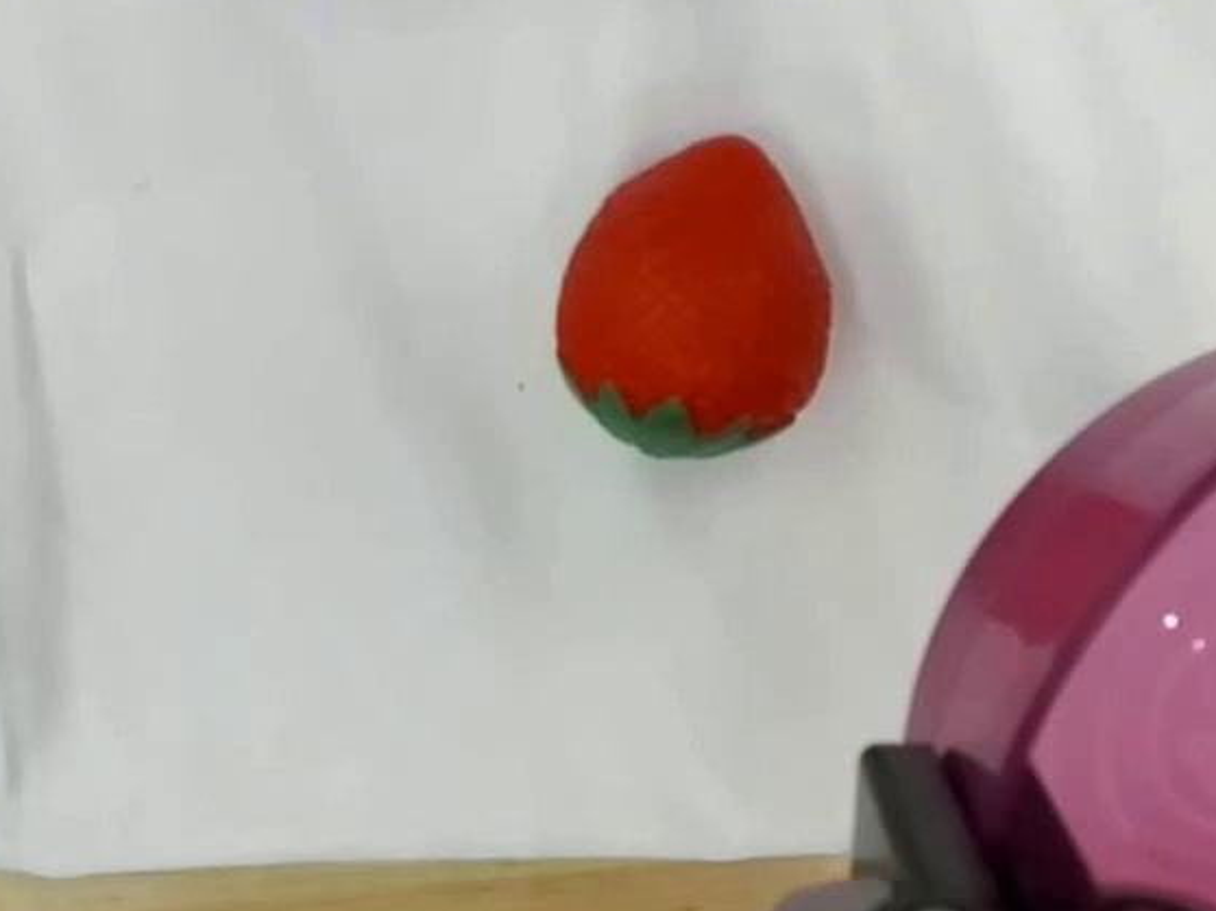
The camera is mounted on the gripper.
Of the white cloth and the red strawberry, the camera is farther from the white cloth.
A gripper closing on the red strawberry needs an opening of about 4.6 centimeters.
